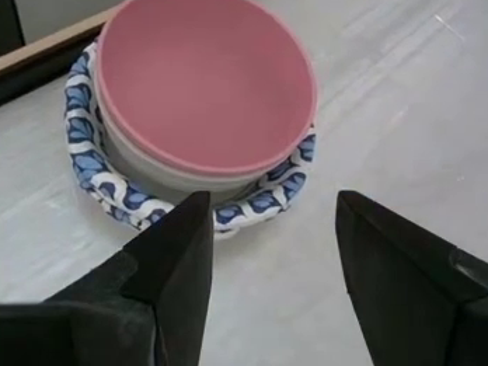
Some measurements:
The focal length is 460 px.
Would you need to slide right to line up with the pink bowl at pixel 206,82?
no
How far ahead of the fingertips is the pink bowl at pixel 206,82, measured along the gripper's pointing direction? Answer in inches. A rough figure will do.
9
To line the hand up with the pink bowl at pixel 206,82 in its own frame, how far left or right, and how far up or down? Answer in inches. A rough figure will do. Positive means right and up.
-1, -1
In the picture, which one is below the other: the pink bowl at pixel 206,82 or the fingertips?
the fingertips
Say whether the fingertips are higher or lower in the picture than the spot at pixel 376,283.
higher
